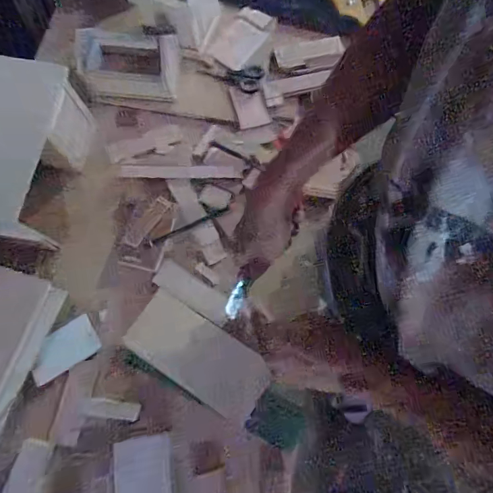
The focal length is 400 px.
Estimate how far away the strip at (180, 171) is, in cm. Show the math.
Opposite edges: (119, 171), (240, 173)
True span ~ 18.2 cm
Span in the image = sqrt((240 - 119)**2 + (173 - 171)**2) = 121 px
Depth = focal length * true span / span in the image = 400 * 18.2 / 121 = 60.2 cm
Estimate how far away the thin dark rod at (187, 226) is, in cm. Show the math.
Opposite edges: (147, 244), (229, 207)
True span ~ 13.0 cm
Span in the image = sqrt((229 - 147)**2 + (244 - 207)**2) = 90 px
Depth = focal length * true span / span in the image = 400 * 13.0 / 90 = 57.8 cm
